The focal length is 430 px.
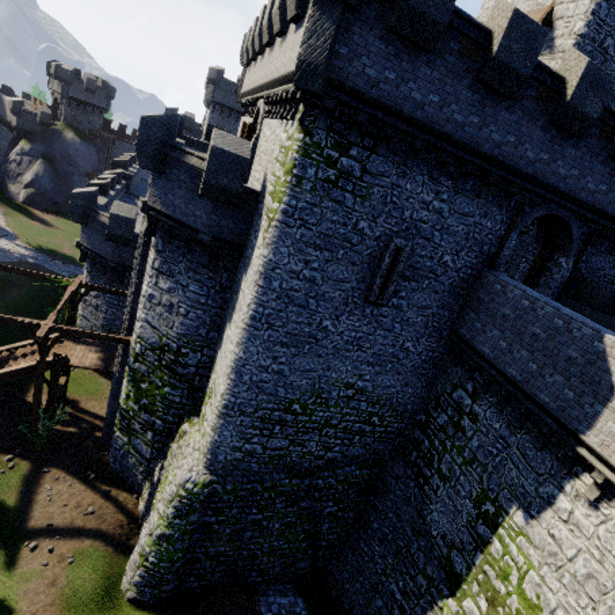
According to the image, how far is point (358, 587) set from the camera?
56.7 feet

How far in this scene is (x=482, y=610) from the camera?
40.4ft

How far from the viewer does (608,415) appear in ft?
32.3

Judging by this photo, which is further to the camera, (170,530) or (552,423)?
(170,530)

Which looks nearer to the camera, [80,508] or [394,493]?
[394,493]

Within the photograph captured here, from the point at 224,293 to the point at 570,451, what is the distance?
1391cm

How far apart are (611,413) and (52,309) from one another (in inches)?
1511

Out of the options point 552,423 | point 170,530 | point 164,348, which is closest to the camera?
point 552,423

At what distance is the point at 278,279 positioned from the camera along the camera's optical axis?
1441 cm

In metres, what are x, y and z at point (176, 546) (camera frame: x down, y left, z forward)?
(9.16, 4.93, 16.28)

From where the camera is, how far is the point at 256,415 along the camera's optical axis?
16215mm

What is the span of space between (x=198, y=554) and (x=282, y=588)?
13.8ft

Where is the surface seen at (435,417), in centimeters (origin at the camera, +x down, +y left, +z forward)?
(450, -522, 1681)

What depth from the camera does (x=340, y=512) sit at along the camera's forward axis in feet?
59.5

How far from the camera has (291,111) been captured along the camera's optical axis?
14.2 metres

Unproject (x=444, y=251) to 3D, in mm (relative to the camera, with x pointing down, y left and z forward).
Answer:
(-1959, -4954, 15306)

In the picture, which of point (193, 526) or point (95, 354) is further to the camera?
point (95, 354)

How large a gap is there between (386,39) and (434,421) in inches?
512

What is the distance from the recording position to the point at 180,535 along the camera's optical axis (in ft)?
53.4

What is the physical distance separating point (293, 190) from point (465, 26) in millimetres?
6453

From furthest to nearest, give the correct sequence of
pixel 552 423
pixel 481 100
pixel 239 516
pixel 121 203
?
pixel 121 203 → pixel 239 516 → pixel 481 100 → pixel 552 423

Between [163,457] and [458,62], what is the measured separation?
19868 mm

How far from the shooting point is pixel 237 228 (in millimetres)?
17362
